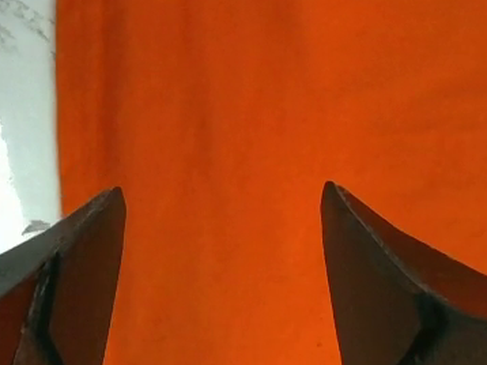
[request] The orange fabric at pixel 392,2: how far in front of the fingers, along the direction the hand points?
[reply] Approximately 168 millimetres.
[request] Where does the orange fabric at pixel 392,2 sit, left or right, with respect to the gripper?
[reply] I'm going with right.
